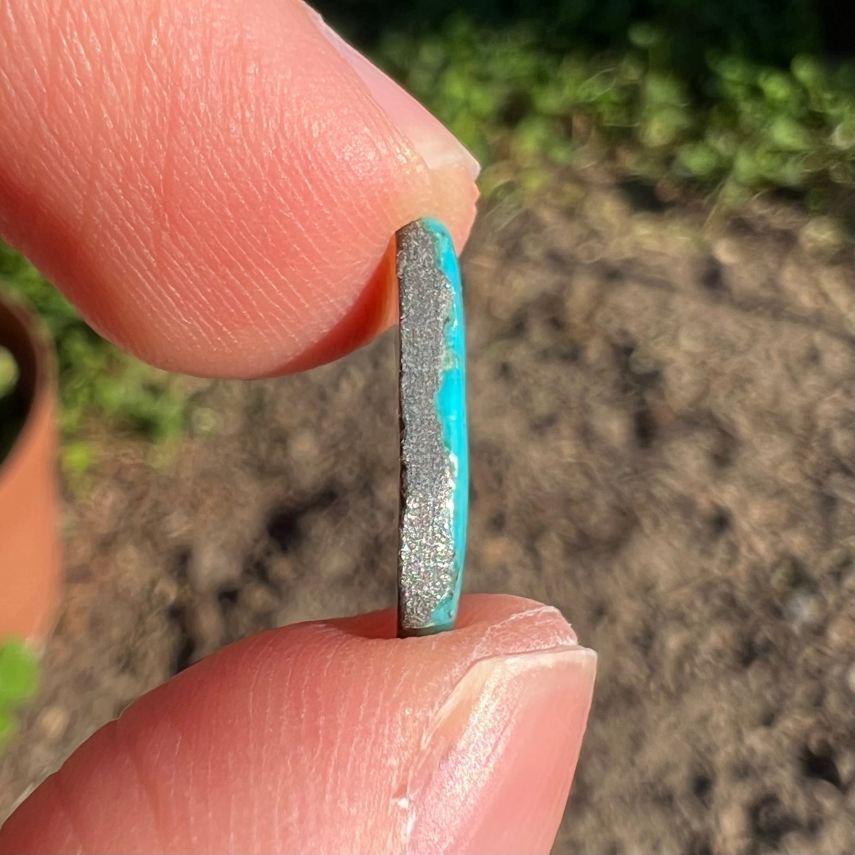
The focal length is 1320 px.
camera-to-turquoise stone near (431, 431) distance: 54 mm
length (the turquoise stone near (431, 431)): 17 mm
